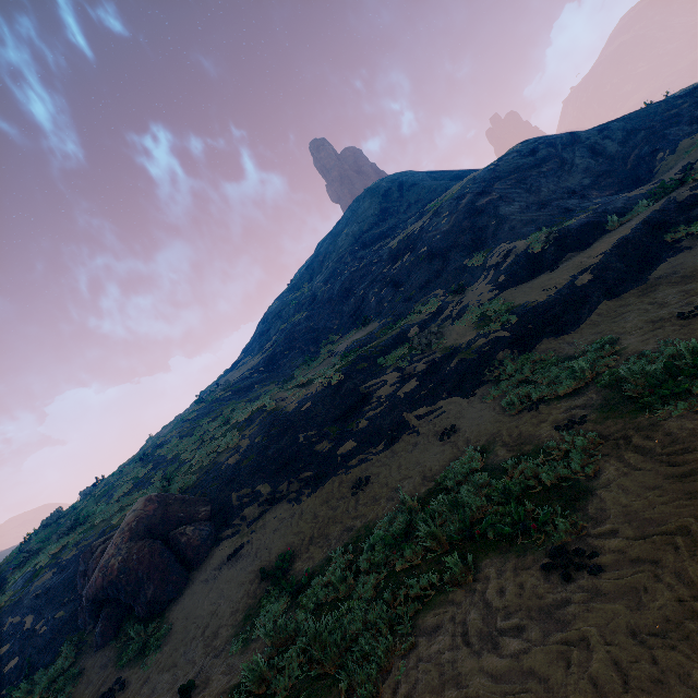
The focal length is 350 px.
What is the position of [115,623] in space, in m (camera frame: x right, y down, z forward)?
(-6.57, 7.70, 9.80)

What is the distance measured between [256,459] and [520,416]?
31.6 ft

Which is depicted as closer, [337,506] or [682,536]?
[682,536]

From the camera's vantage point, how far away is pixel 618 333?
27.5 ft

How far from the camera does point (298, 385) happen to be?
58.9 ft

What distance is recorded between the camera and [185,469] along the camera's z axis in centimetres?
1678

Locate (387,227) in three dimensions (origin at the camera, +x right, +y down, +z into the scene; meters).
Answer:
(3.83, -12.02, 34.50)

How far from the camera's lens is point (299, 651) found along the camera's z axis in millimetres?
4875

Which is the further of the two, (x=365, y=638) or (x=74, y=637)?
(x=74, y=637)

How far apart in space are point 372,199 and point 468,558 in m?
40.9

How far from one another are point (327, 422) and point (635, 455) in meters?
9.97

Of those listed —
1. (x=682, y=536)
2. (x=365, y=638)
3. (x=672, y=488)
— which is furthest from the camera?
(x=365, y=638)

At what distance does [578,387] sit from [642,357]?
1.21 metres

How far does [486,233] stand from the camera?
19.4m

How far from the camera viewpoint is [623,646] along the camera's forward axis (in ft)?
8.29

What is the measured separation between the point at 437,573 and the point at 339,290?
26.1 m

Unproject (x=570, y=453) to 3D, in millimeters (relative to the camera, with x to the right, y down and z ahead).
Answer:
(3279, 1539, 5156)

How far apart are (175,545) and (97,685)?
3193 millimetres

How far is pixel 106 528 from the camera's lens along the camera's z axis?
586 inches

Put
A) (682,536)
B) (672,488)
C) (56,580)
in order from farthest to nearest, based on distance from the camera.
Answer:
(56,580), (672,488), (682,536)

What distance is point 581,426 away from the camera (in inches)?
227

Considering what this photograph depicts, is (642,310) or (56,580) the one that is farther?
(56,580)

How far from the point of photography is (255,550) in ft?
31.0
